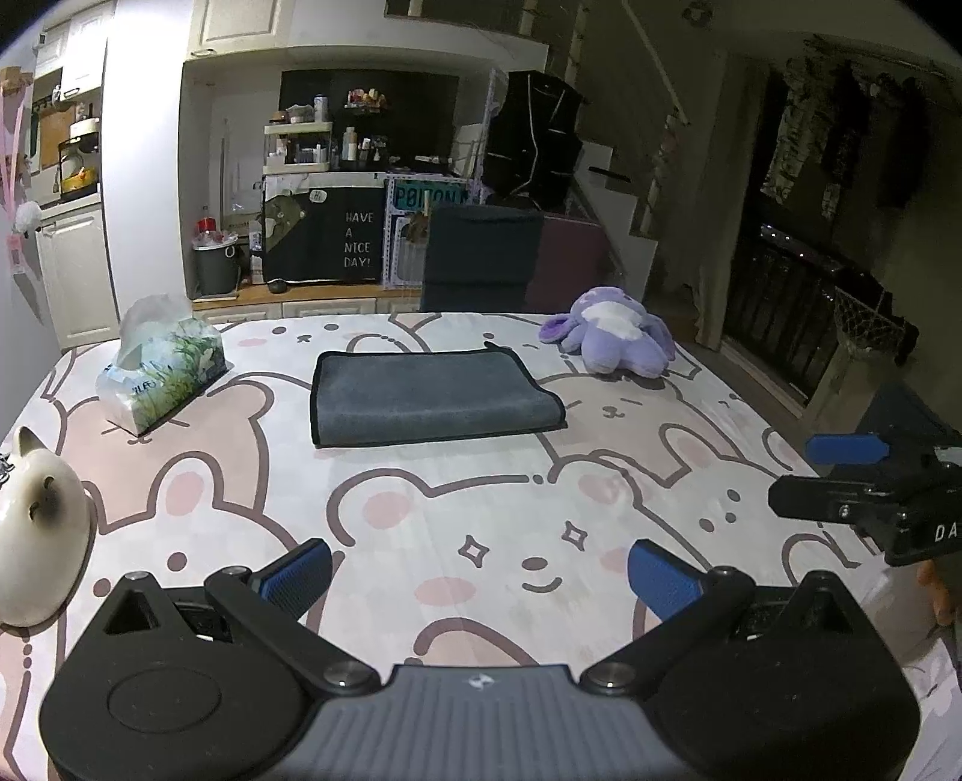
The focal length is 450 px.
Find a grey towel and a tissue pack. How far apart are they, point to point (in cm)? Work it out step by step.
Grey towel: at (430, 397), depth ≈ 55.1 cm
Tissue pack: at (163, 367), depth ≈ 43.9 cm
Offset across the image ≈ 32.3 cm
Depth offset = 55.1 − 43.9 = 11.2 cm
Total distance = √(offset across the image² + depth offset²) = √(32.3² + 11.2²) = 34.2 cm
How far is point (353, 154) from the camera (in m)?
1.77
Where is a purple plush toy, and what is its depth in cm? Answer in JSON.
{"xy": [614, 331], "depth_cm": 68.2}
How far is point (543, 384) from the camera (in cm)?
64.1
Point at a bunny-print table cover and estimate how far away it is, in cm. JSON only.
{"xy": [481, 529], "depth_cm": 41.5}
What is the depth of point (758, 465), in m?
0.56
